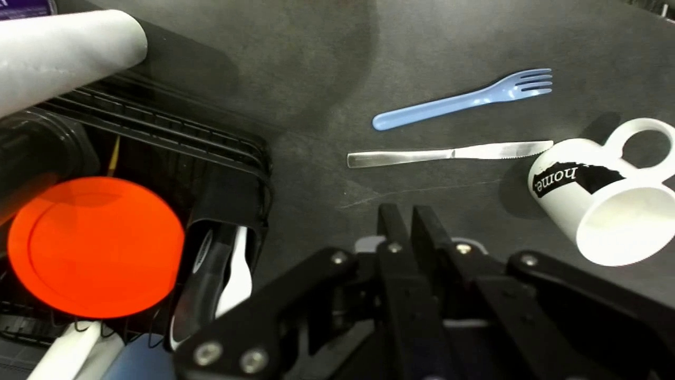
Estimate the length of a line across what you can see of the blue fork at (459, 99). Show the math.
Real span: about 17.8 cm
Edges: (373, 120), (551, 78)
Span in the image = sqrt((551 - 373)^2 + (120 - 78)^2) = 183 px
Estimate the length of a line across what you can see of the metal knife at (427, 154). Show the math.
Real span: about 21.7 cm
Edges: (347, 160), (549, 147)
Span in the image = sqrt((549 - 347)^2 + (160 - 147)^2) = 202 px
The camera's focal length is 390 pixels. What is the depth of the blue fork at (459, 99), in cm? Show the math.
Distance from the camera = focal length * real span / span in the image = 390 * 17.8 / 183 = 37.9 cm
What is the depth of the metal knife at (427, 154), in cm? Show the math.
Distance from the camera = focal length * real span / span in the image = 390 * 21.7 / 202 = 41.9 cm
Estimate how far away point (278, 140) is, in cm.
41.6
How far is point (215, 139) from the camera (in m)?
0.36
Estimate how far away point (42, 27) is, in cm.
25.3
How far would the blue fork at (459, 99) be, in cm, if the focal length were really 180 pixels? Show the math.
Distance from the camera = focal length * real span / span in the image = 180 * 17.8 / 183 = 17.5 cm
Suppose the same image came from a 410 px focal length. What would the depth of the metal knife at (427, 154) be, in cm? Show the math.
Distance from the camera = focal length * real span / span in the image = 410 * 21.7 / 202 = 44.0 cm
